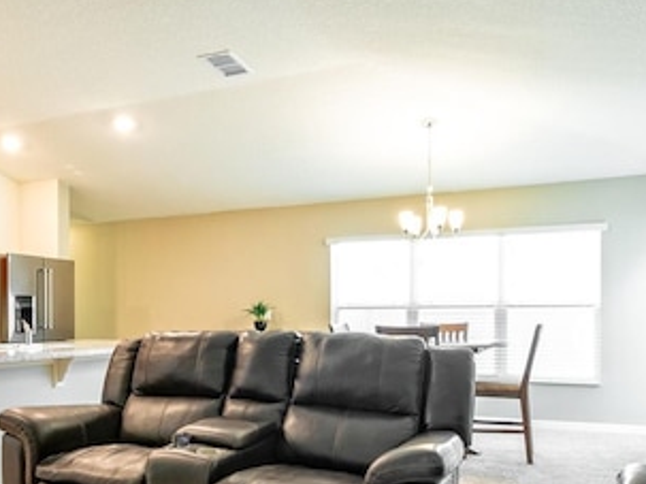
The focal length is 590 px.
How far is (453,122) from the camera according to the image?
205 inches

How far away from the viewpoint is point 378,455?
92.2 inches

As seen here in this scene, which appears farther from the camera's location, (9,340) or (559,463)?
(9,340)

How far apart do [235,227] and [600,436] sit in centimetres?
453

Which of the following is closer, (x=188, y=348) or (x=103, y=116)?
(x=188, y=348)

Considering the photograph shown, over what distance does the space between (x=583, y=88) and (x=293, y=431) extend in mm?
3153

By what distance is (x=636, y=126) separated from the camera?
191 inches

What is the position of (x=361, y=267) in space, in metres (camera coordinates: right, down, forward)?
(0.41, 0.33, 6.78)

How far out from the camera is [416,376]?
251cm

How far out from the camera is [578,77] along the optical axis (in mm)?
4130

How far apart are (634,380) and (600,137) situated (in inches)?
90.6

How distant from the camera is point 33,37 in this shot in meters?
3.88

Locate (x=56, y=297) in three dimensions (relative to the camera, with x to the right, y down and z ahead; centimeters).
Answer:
(-289, 61, 613)

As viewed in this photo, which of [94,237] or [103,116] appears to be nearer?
[103,116]

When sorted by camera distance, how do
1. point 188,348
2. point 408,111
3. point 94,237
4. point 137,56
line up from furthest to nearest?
point 94,237 → point 408,111 → point 137,56 → point 188,348

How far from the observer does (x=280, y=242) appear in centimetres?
706

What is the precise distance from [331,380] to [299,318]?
4.30 m

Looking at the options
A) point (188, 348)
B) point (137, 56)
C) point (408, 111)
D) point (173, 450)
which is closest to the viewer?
point (173, 450)

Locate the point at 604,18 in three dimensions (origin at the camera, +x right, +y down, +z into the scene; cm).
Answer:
(140, -110, 329)

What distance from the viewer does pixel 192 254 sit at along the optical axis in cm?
743

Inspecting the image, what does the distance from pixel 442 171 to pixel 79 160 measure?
3739 millimetres

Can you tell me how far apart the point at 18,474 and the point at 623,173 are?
18.5 ft

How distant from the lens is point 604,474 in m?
4.08
